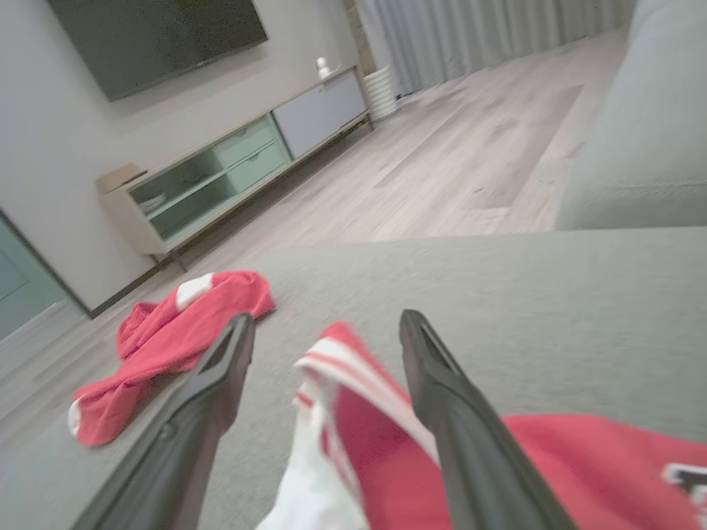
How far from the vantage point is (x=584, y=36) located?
9.213ft

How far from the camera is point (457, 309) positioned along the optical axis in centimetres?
25.4

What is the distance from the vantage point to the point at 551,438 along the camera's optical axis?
139 millimetres

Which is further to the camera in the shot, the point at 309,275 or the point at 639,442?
the point at 309,275

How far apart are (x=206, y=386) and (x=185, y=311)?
29.9 cm

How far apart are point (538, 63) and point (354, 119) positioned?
1.284 meters

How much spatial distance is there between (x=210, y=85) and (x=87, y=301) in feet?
4.855

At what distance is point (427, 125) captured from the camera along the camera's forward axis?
240.8cm

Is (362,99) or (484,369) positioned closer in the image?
(484,369)

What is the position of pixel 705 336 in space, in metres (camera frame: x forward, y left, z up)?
(0.172, -0.162, -0.033)

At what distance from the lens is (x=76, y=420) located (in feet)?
1.036

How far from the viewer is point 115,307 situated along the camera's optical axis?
1.830 m

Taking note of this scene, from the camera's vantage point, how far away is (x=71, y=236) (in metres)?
1.728

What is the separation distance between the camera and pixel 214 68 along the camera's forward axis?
227.2cm

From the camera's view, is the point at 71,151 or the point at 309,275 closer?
the point at 309,275

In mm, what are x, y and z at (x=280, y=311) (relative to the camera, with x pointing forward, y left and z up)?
(353, 72, -46)

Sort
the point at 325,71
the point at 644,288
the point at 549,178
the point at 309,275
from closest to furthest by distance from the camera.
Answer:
the point at 644,288 < the point at 309,275 < the point at 549,178 < the point at 325,71

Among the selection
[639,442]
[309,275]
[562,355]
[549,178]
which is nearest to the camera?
[639,442]

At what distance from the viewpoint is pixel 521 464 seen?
2.38 inches

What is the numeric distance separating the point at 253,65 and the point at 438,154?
4.890 ft

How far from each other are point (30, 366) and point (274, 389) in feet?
6.891

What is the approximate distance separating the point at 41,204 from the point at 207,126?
1.015 meters

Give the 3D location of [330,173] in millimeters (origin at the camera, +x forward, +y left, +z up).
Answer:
(2373, 152, 583)
